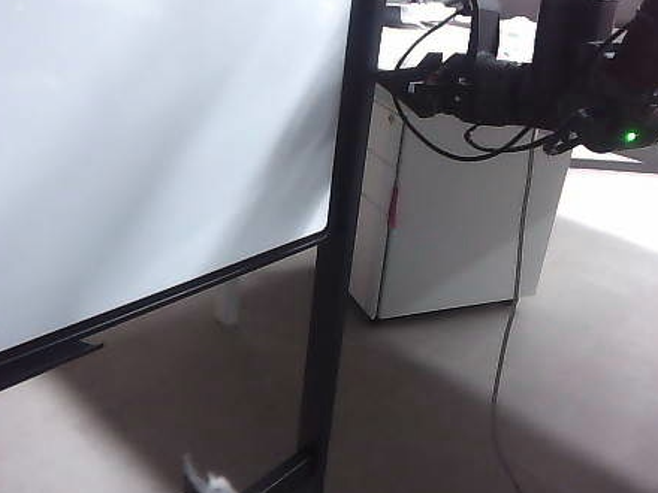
If I'm looking through this camera, how far away is the whiteboard near <42, 115>? Give it in cm.
46
pixel <563, 459> further than 300 centimeters from cam
Return a boolean.
false
If I'm looking through this camera, how far away is pixel <625, 353>? Give it in cm.
180
Tell me how far into the scene pixel <168, 299> sits, measured from the camera. Give it in cm.
61
What's the distance to pixel <66, 486> from the camera position? Give it in cm.
129
Who's farther from the camera here, pixel <201, 296> or pixel <480, 465>?
pixel <201, 296>
Pixel <377, 33> — depth? Give it in cm.
69
